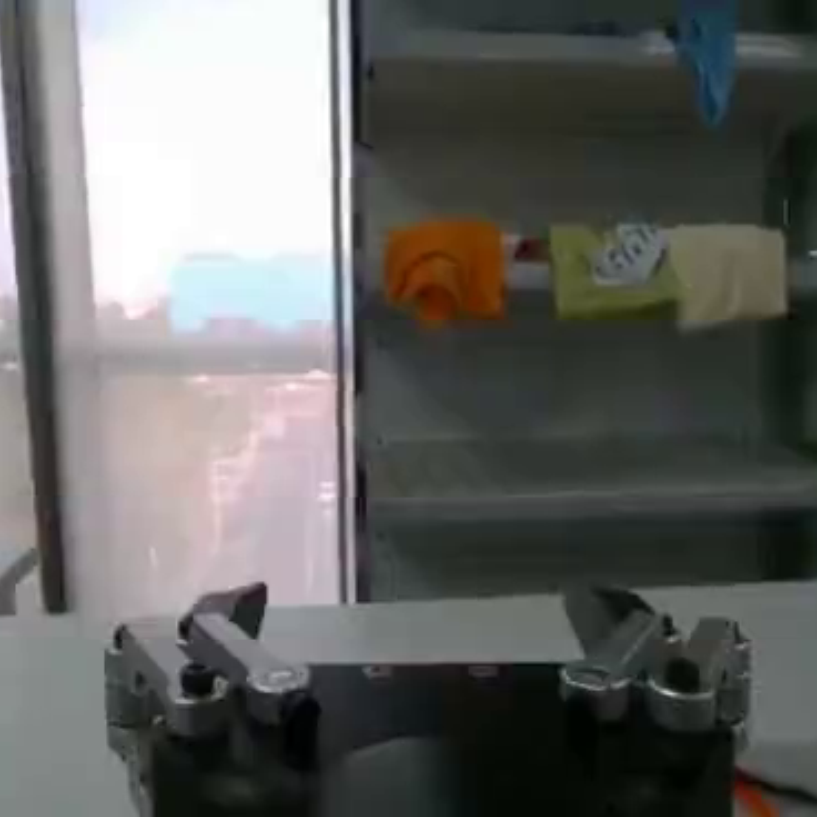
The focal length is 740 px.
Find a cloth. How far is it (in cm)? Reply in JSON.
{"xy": [442, 254], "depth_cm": 109.8}
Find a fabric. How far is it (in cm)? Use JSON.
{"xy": [616, 276], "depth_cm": 113.0}
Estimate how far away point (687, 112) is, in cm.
140.0
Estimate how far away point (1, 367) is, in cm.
168.8
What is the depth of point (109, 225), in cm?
165.5
